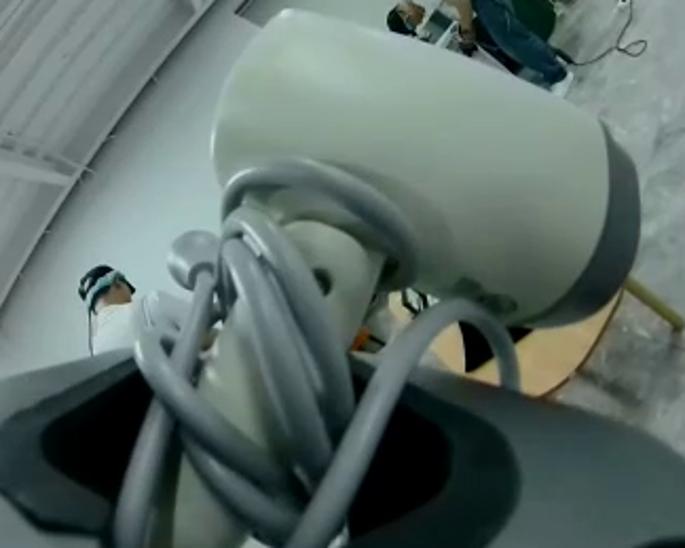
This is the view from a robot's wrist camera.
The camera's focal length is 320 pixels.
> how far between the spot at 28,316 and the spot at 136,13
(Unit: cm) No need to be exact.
Straight line: 271 cm.
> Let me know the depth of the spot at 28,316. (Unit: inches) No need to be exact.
It's about 78 in away.
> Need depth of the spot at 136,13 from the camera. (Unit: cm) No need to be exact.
Somewhere near 144 cm.
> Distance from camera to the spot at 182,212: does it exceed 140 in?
No.
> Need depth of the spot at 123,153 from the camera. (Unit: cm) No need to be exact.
Looks like 199 cm.
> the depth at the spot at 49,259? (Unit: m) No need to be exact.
The spot at 49,259 sits about 1.96 m away.
